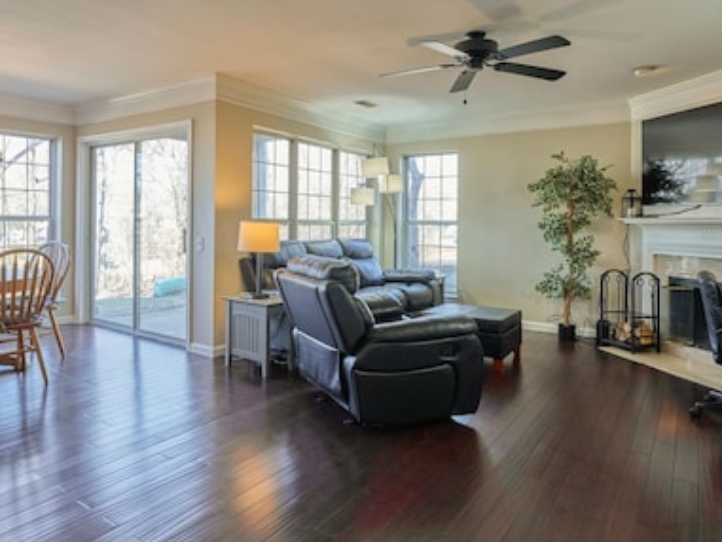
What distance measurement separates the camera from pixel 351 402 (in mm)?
3432

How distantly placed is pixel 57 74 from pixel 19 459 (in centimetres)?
346

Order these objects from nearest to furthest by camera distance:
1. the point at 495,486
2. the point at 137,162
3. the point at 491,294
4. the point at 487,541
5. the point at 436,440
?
1. the point at 487,541
2. the point at 495,486
3. the point at 436,440
4. the point at 137,162
5. the point at 491,294

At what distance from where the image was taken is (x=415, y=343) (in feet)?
11.0

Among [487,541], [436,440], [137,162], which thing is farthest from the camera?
[137,162]

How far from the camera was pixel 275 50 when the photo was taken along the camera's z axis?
406cm

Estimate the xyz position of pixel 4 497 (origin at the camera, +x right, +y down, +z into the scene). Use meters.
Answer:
(-1.64, 1.03, 2.49)

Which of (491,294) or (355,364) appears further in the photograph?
(491,294)

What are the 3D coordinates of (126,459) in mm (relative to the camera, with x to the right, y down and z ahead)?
(-1263, 996, 2919)

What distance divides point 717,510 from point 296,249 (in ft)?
12.9

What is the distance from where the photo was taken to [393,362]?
3.32 meters

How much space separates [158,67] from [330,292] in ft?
9.13

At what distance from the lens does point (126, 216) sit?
5969 mm

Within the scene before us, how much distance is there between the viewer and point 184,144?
17.7 feet

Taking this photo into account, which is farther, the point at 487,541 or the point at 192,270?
the point at 192,270

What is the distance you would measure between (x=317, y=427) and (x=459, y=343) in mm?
1024

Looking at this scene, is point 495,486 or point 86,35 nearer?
point 495,486

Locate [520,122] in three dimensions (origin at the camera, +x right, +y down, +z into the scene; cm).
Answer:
(189, -180, 652)

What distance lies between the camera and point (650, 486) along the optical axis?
2.86 meters

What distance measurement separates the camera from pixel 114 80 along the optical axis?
4913mm

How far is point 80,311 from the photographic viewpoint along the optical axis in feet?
20.8

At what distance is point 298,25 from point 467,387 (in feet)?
8.54

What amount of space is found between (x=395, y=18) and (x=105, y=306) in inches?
189
